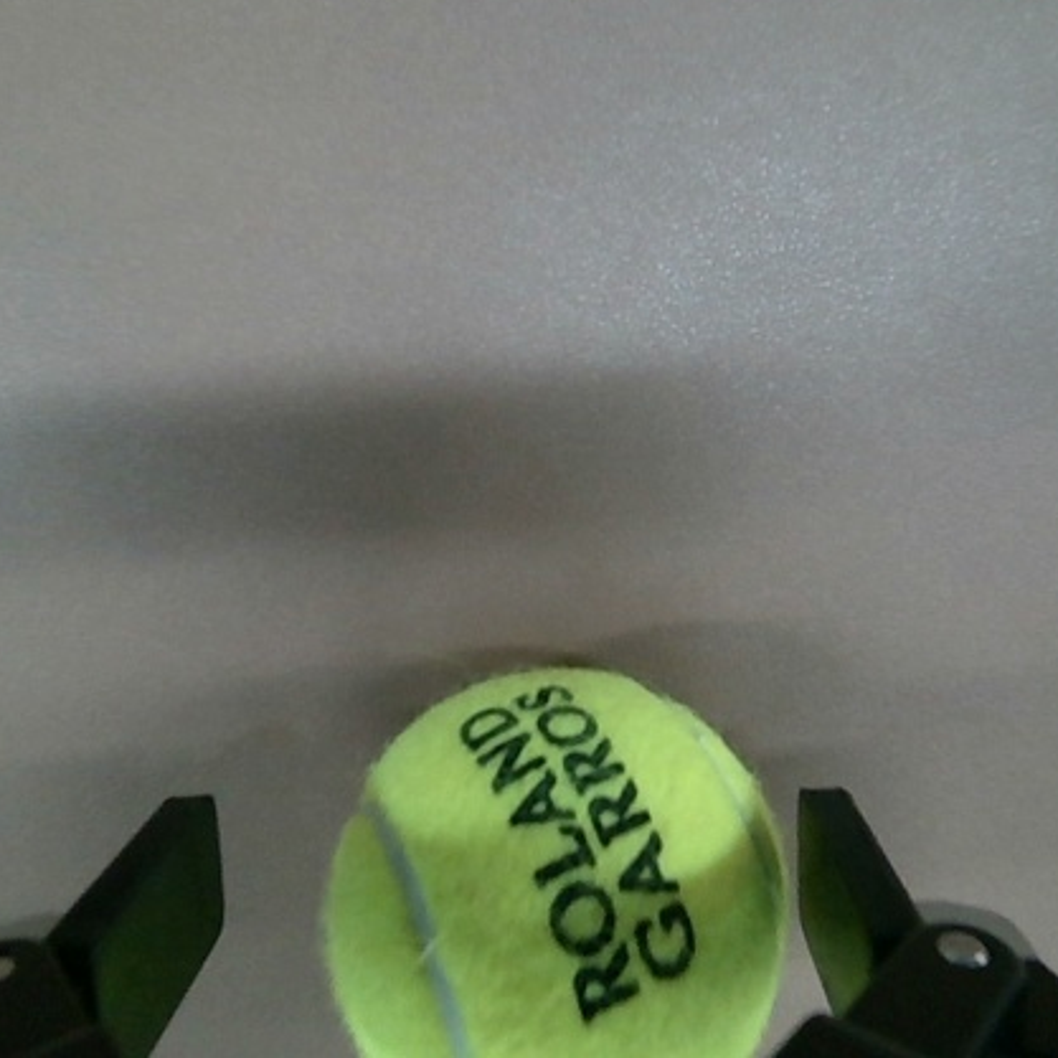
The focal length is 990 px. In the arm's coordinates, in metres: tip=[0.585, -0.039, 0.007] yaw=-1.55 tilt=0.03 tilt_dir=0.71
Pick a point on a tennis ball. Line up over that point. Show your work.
Tennis ball: pixel (561, 866)
Spot straight below the gripper: (509, 810)
Offset right in the picture ≈ 0.009 m
Offset up in the picture ≈ 0.012 m, ignoring height (the point only appears below the landing spot because of the viewpoint)
Picture right, in the arm's axes = (cos(yaw), sin(yaw)) = (cos(-1.55), sin(-1.55)) = (0.021, -1.000)
Picture up, in the arm's axes = (-sin(yaw), cos(yaw)) = (1.000, 0.021)
Move = offset right × picture right + offset up × picture up = 0.009 × (0.021, -1.000) + 0.012 × (1.000, 0.021) = (0.012, -0.009) m
Target = tip + move = (0.585, -0.039) + (0.012, -0.009) = (0.597, -0.048) m
Length of the move = √(0.012² + (-0.009)²) = 0.015 m
Lined up already (within 0.02 m)? 0.015 < 0.02, so yes
